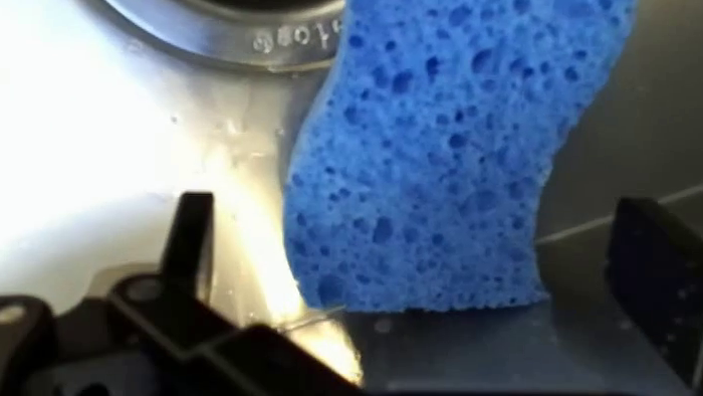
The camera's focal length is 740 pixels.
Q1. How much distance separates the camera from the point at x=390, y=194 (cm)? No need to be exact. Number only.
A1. 19

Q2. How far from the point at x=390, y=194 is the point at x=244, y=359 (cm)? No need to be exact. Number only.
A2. 10

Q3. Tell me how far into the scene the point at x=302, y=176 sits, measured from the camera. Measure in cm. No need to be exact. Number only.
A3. 18

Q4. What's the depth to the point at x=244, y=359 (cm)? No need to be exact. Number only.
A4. 9

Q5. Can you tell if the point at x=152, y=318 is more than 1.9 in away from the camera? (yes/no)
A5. yes

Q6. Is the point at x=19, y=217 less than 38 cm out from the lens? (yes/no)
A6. yes

